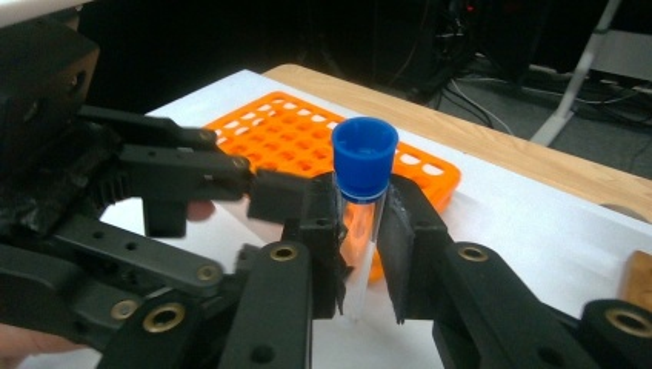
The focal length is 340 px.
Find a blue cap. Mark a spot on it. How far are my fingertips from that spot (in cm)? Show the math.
Where the fingertips would meet: at (351, 203), depth ≈ 11.2 cm
Blue cap: at (365, 137), depth ≈ 7.3 cm
Forward = object depth − fingertip depth = 7.3 − 11.2 = -3.9 cm
Right of the fingertips ≈ 0.0 cm
Down from the fingertips ≈ -1.7 cm
Total distance = √(forward² + right² + down²) = √((-3.9)² + 0.0² + (-1.7)²) = 4.3 cm
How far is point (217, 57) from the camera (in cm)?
125.0
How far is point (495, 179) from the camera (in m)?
0.34
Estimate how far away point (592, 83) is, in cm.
168.7
